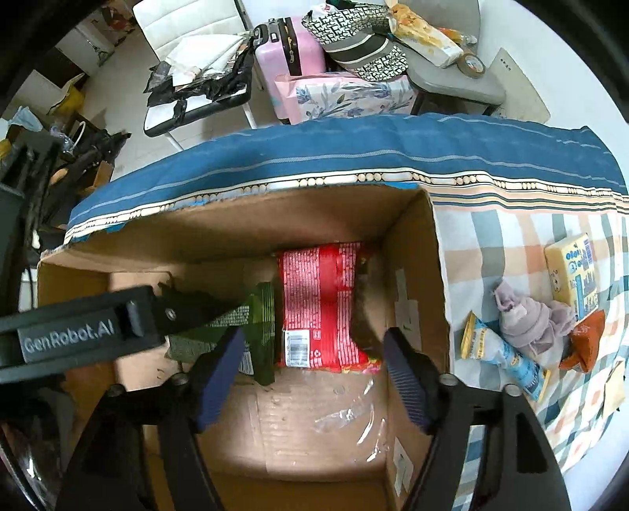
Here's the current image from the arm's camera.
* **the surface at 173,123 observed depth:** 24.3 inches
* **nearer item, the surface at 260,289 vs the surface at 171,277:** The surface at 260,289
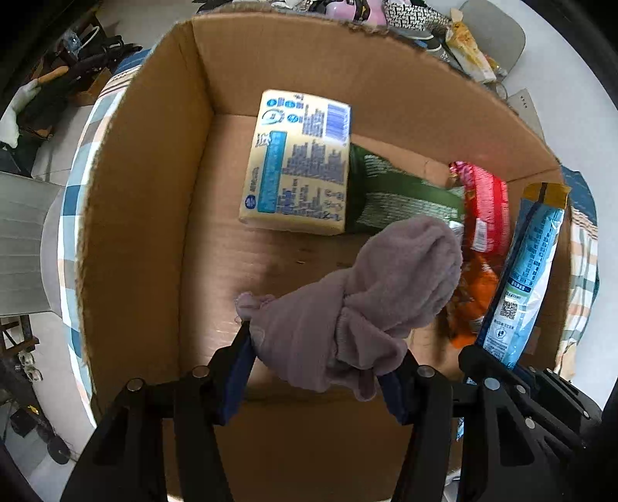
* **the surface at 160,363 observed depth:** 4.8 inches
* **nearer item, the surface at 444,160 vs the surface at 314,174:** The surface at 314,174
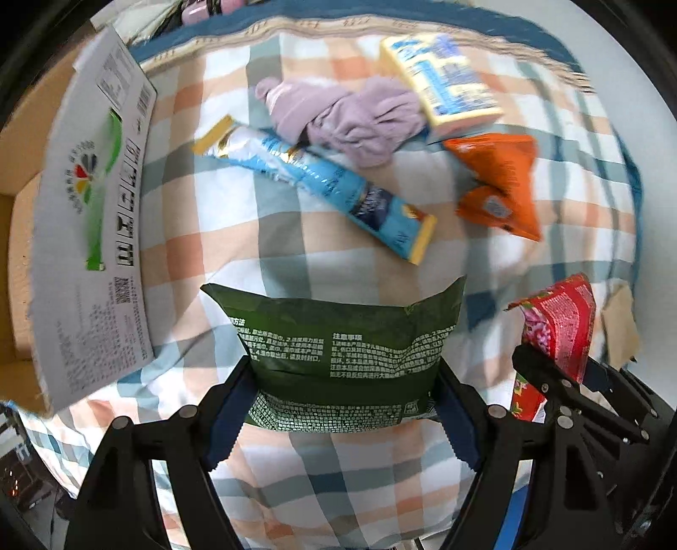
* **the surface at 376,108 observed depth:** 5.0 inches
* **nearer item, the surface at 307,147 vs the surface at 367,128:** The surface at 367,128
